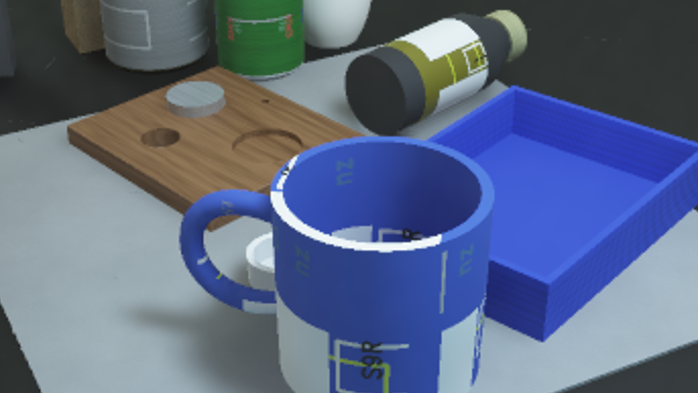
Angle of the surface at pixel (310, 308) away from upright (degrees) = 1
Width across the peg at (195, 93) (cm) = 3.2
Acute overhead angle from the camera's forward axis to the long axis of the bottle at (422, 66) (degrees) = 45
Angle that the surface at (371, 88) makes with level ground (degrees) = 90
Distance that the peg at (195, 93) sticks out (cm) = 0.7
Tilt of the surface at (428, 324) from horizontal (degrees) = 89
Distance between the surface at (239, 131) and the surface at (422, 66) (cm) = 10.3
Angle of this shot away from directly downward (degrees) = 59
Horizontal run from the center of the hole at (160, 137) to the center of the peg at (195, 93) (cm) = 4.1
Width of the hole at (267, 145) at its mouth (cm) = 3.7
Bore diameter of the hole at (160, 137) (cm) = 2.2
